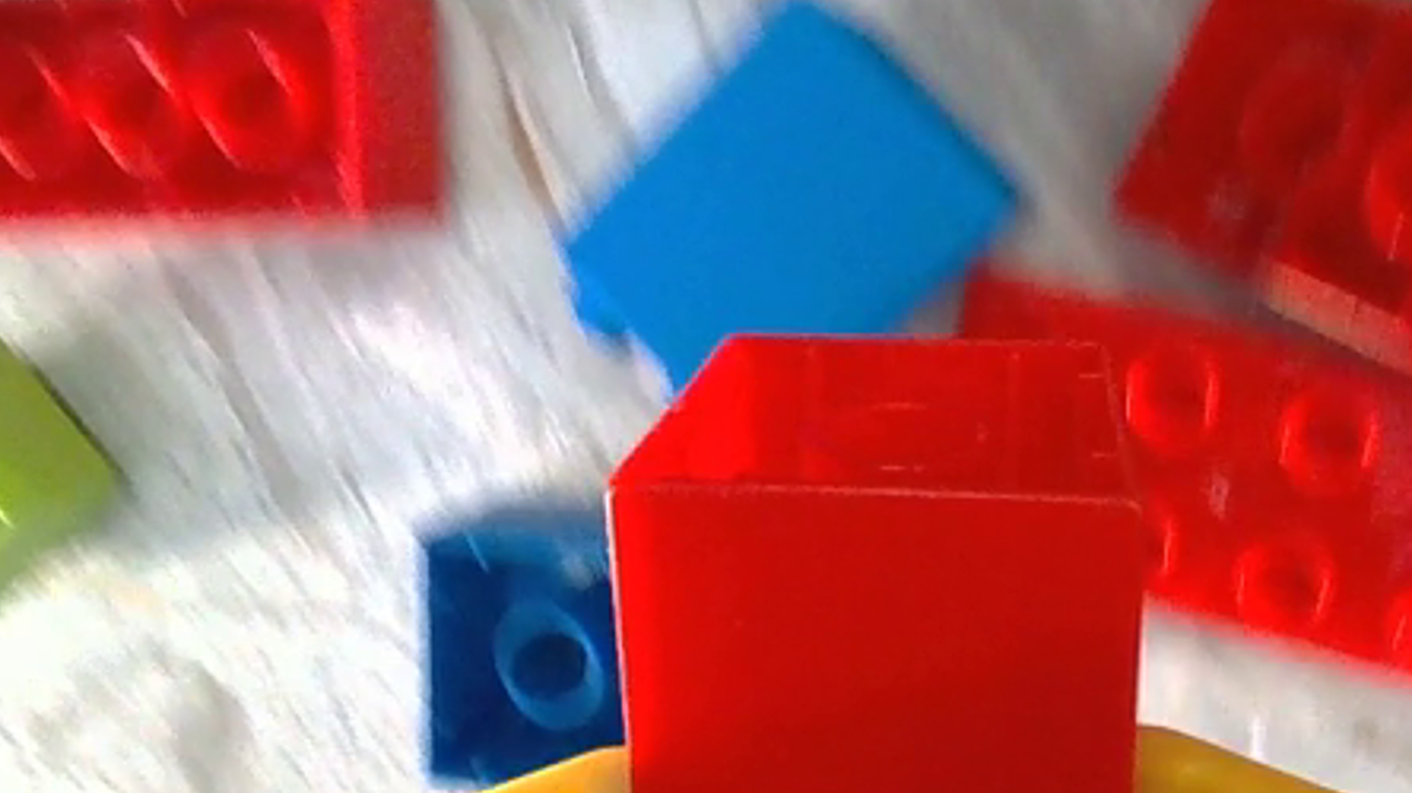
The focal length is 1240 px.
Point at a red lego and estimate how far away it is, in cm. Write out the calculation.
Position in the image: (880, 683)
Edge pixels: (622, 681), (1133, 691)
Size in pixels = √((1133 - 622)² + (691 - 681)²) = 511 px
Physical size ≈ 3.1 cm
Distance = focal length · physical size / size in pixels = 1240 · 3.1 / 511 = 7.5 cm
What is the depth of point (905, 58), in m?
0.152
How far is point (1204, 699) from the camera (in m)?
0.152
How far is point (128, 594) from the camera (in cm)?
18.4
